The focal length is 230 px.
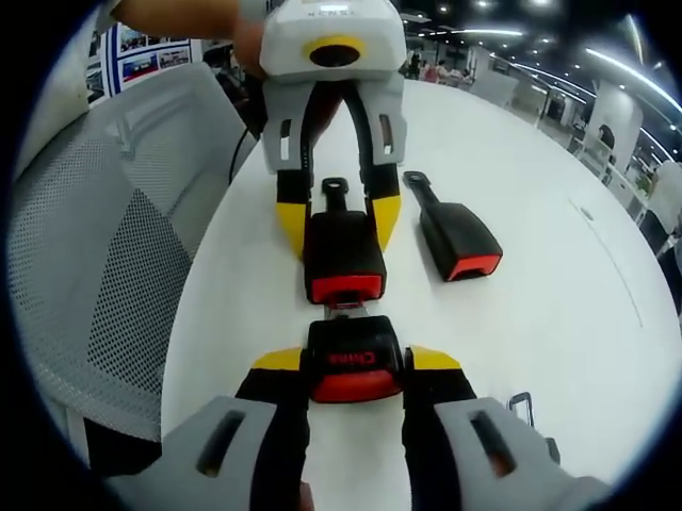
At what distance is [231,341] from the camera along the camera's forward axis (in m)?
0.133

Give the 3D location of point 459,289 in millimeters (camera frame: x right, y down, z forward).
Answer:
(91, 27, 167)

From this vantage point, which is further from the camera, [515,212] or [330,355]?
[515,212]

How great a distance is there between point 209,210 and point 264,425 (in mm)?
275

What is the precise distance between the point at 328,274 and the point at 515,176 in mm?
373

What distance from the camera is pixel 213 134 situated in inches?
10.36

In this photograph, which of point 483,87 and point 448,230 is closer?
point 448,230

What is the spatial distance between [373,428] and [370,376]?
39 millimetres

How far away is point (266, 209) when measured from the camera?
0.226m

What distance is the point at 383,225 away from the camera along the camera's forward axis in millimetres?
164

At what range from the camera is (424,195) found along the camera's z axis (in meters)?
0.223

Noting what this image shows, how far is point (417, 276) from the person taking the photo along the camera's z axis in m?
0.175

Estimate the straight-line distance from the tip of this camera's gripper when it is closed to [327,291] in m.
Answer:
0.045

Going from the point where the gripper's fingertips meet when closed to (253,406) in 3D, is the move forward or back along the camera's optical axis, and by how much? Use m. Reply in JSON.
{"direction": "back", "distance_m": 0.070}

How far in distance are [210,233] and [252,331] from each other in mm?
122

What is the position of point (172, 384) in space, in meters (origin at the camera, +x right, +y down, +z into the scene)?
(-0.123, 0.091, 0.103)

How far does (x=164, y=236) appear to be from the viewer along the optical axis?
0.175m

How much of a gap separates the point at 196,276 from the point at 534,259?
344 millimetres

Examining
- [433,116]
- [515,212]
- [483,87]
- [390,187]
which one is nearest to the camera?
[390,187]

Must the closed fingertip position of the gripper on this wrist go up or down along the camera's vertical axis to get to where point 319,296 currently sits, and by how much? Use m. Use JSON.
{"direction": "up", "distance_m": 0.036}

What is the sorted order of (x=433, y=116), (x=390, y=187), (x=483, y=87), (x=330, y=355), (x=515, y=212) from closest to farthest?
(x=330, y=355), (x=390, y=187), (x=515, y=212), (x=433, y=116), (x=483, y=87)

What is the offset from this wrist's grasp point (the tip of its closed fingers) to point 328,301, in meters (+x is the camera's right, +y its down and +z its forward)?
(-0.016, -0.032, 0.019)

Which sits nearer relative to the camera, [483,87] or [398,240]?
[398,240]

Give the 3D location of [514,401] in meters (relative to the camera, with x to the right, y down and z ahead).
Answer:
(0.115, 0.101, 0.099)

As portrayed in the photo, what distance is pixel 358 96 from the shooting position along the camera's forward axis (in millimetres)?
121

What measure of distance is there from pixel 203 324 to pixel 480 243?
0.716 ft

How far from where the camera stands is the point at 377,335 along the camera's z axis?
11.5 cm
